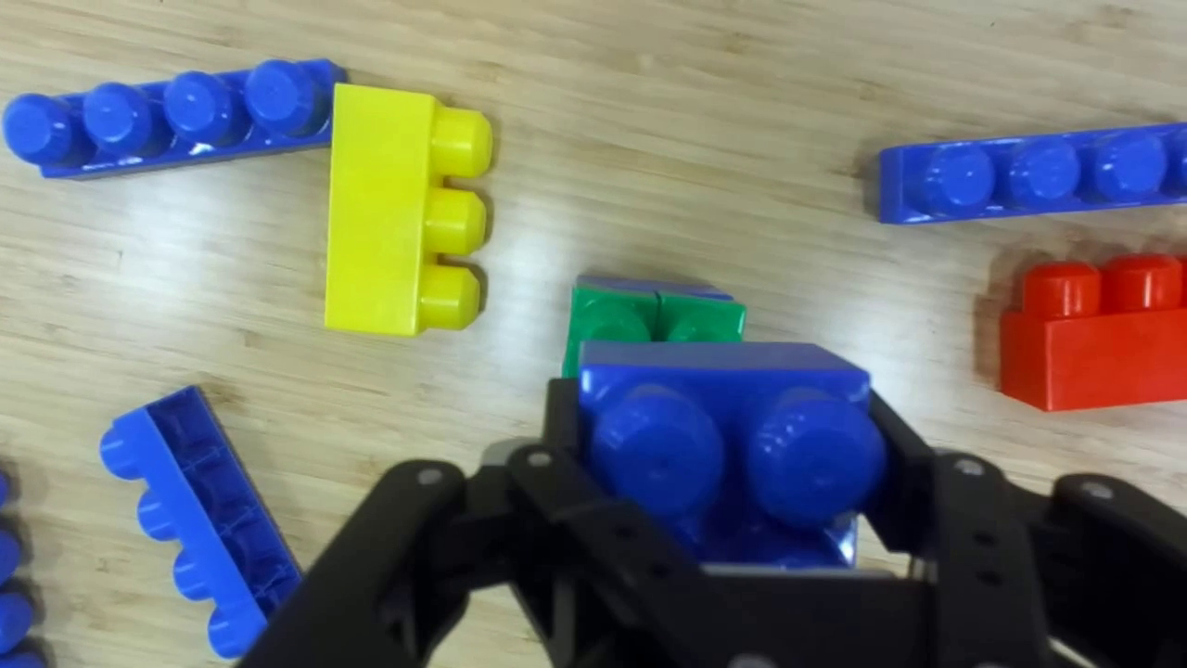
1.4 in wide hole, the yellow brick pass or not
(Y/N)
N

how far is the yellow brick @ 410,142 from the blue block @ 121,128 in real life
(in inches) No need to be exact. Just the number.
4

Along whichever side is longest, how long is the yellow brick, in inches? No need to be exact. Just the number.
4

